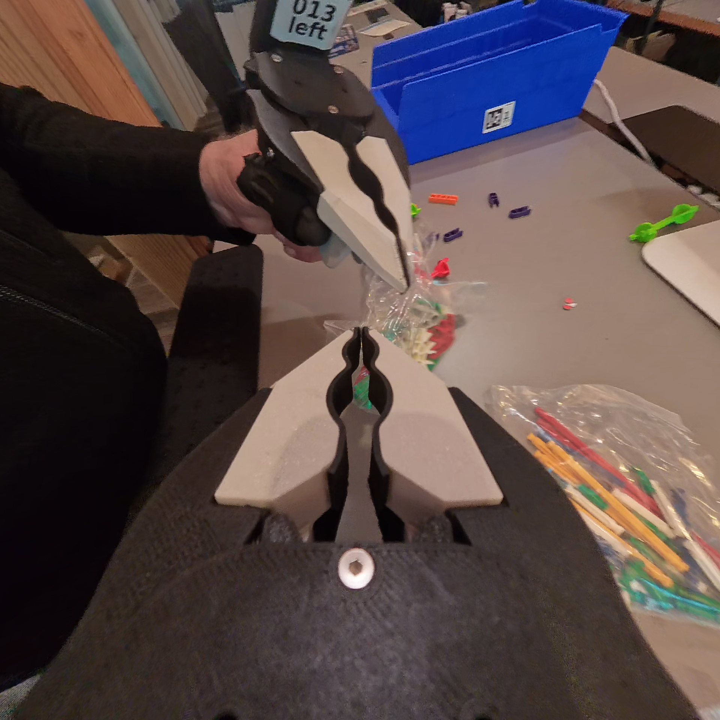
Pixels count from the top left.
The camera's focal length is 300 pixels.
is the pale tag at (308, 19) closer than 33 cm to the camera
Yes
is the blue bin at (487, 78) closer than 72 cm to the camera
Yes
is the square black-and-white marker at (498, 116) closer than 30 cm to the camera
No
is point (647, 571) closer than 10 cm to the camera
No
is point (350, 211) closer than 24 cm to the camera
Yes
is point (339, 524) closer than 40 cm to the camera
Yes
